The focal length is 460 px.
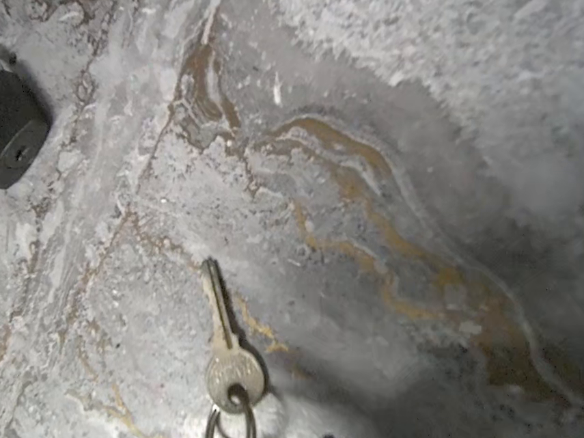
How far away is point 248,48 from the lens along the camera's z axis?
128 mm

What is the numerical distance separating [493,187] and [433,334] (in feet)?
0.109

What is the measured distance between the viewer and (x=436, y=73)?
10.9 centimetres

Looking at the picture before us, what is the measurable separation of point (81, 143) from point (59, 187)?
0.018m

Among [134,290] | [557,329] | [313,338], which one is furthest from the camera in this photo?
[134,290]

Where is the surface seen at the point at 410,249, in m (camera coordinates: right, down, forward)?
(0.027, 0.006, 0.111)

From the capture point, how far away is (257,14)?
0.127m

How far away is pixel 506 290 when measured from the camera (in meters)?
0.103

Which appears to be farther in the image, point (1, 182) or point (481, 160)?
point (1, 182)

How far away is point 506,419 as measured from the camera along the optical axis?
0.103 meters

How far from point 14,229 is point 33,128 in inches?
1.59

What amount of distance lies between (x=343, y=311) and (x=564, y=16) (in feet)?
0.249

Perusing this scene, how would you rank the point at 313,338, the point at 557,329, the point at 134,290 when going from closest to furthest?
the point at 557,329 < the point at 313,338 < the point at 134,290

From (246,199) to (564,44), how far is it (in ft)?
0.259

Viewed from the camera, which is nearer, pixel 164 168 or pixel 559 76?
pixel 559 76

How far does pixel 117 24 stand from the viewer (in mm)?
148

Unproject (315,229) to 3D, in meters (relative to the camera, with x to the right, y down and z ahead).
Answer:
(0.005, 0.003, 0.120)

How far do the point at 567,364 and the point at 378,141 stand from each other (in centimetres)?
5.8

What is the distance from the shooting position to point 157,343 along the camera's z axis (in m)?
0.140

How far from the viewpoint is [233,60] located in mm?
130

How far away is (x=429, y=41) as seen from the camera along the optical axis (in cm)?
11.0

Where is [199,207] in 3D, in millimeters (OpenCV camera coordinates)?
(-29, -3, 134)
